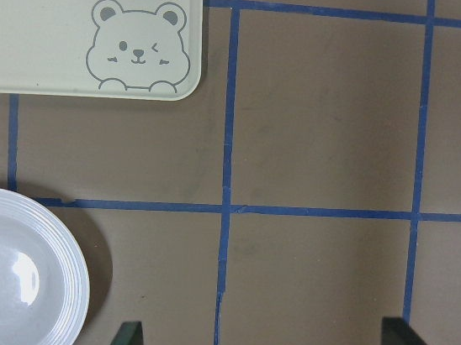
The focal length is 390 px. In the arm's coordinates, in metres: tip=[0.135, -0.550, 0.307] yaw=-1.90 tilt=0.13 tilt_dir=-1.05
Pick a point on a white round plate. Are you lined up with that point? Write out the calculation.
White round plate: pixel (23, 275)
Going straight down, the gripper lands at: (219, 233)
Error right in the picture ≈ -0.225 m
Error up in the picture ≈ -0.042 m
Picture right, in the arm's axes = (cos(yaw), sin(yaw)) = (cos(-1.90), sin(-1.90)) = (-0.323, -0.946)
Picture up, in the arm's axes = (-sin(yaw), cos(yaw)) = (0.946, -0.323)
Move = error right * picture right + error up * picture up = -0.225 * (-0.323, -0.946) + (-0.042) * (0.946, -0.323) = (0.033, 0.226) m
New position = tip + move = (0.135, -0.550) + (0.033, 0.226) = (0.168, -0.324) m
Length of the move = sqrt(0.033^2 + 0.226^2) = 0.228 m
Lined up (within 0.02 m)? 0.228 >= 0.02, so no
